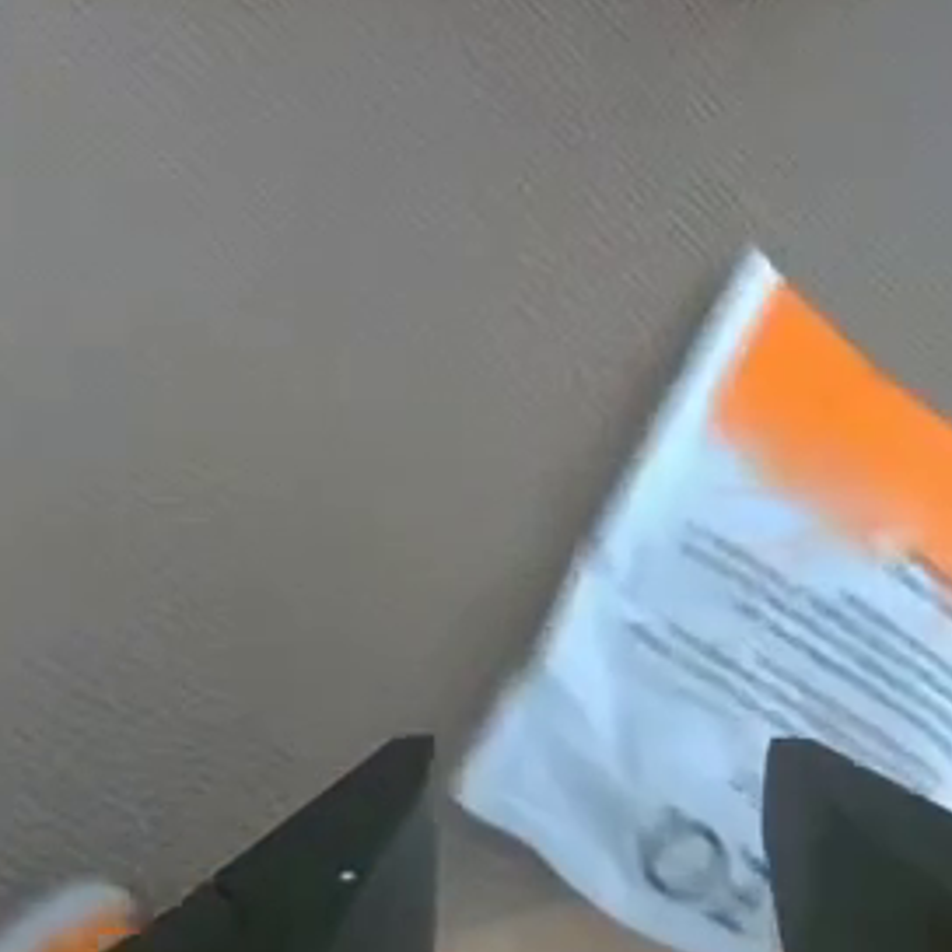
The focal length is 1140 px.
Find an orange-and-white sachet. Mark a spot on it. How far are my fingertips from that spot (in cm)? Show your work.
Where the fingertips would meet: at (619, 783), depth ≈ 10.9 cm
Orange-and-white sachet: at (806, 603), depth ≈ 14.5 cm
Ahead = object depth - fingertip depth = 14.5 - 10.9 = 3.6 cm
Right of the fingertips ≈ 2.8 cm
Down from the fingertips ≈ -1.7 cm
Total distance = √(ahead² + right² + down²) = √(3.6² + 2.8² + (-1.7)²) = 4.9 cm
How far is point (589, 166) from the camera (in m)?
0.140
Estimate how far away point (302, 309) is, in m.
0.127
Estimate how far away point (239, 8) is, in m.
0.126
